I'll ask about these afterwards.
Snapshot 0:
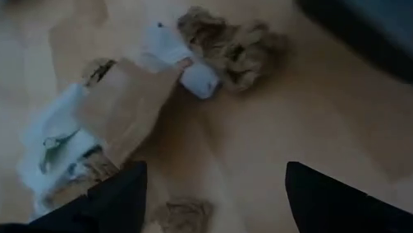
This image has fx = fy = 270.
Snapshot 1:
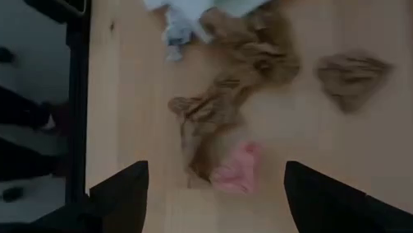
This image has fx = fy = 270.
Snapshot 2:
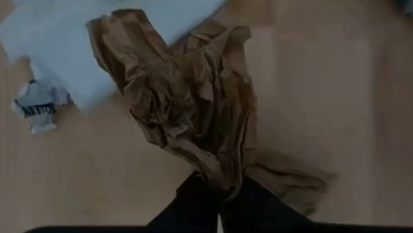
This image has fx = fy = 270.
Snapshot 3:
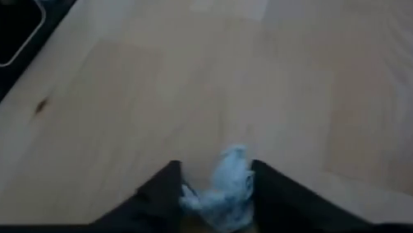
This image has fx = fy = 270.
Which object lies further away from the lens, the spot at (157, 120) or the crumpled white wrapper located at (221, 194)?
spot at (157, 120)
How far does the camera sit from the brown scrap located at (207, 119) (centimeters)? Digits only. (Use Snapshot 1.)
20.3
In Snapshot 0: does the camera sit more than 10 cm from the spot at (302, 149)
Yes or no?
Yes.
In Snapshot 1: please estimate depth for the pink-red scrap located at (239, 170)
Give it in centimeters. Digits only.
18.5
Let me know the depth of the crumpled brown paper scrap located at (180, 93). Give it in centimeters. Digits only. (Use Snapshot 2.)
8.6
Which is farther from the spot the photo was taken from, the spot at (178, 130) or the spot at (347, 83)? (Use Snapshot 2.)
spot at (347, 83)
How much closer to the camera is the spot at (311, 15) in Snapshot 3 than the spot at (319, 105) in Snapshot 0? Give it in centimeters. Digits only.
3.5
